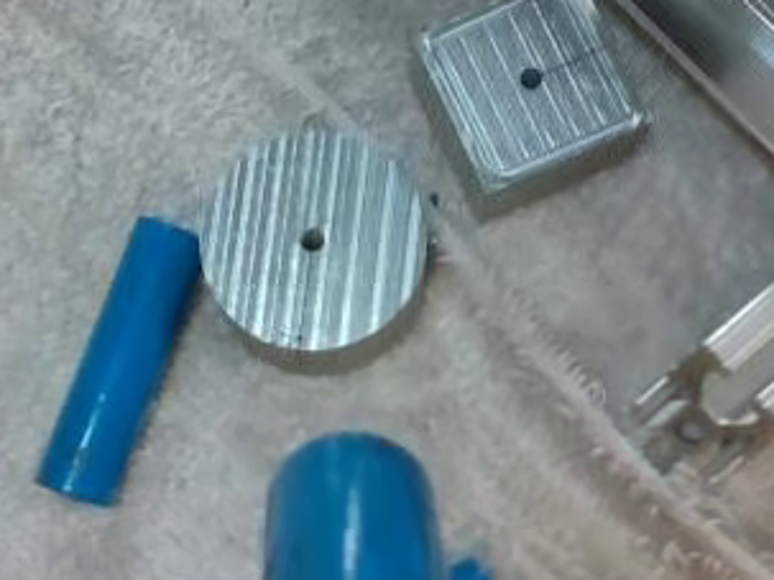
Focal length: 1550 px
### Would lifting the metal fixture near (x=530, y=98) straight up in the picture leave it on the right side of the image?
yes

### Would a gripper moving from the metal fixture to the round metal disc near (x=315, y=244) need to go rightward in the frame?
no

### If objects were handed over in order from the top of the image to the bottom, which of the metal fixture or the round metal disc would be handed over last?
the round metal disc

